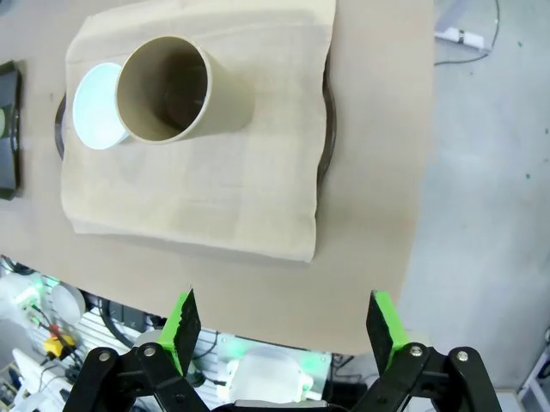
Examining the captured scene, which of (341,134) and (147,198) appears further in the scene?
(147,198)

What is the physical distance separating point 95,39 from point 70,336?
0.847 meters

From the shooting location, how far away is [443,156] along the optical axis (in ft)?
3.731

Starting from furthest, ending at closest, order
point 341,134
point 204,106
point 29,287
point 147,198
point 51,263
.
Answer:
point 29,287 → point 51,263 → point 147,198 → point 341,134 → point 204,106

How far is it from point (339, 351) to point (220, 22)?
47.7cm

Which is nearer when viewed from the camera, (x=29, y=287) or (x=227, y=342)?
(x=227, y=342)

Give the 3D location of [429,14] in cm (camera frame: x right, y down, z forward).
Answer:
(18.7, -24.5, 29.1)

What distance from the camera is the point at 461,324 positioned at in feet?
4.247

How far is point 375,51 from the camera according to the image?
0.317 m

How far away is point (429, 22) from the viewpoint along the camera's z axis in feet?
0.964

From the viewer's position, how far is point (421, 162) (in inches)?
13.30

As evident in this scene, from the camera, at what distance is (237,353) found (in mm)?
625

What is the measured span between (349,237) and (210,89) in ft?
0.825

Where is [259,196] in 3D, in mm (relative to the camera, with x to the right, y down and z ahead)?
(-21, -21, 374)

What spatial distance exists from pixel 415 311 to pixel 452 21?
132.2cm

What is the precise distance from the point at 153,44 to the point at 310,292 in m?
0.344

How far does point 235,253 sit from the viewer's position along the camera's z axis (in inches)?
16.39

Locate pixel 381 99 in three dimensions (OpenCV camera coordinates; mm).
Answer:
(123, -134, 330)

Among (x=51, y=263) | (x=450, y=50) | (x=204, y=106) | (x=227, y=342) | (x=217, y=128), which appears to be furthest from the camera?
(x=450, y=50)

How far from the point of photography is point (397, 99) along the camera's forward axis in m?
0.327

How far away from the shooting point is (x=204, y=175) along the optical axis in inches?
15.16

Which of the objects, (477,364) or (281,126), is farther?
(281,126)

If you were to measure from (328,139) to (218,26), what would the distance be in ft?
0.651
